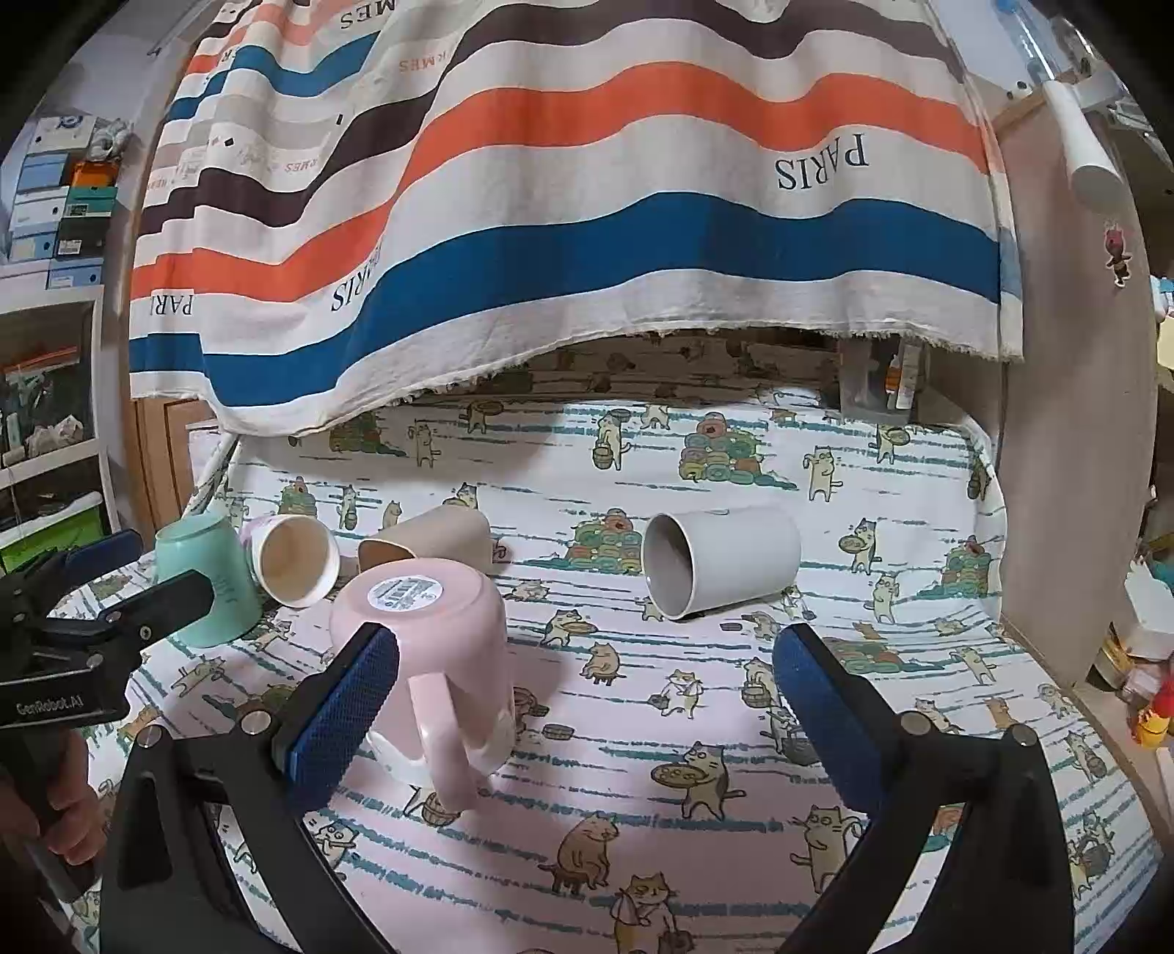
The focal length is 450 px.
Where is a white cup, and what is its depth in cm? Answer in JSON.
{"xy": [703, 561], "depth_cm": 29.6}
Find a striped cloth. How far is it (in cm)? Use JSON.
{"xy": [475, 140], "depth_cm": 26.8}
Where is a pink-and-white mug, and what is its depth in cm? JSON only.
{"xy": [442, 730], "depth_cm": 13.8}
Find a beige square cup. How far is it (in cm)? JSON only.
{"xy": [450, 531], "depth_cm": 33.8}
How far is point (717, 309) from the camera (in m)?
0.314
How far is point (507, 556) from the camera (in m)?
0.430
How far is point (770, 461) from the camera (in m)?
0.377
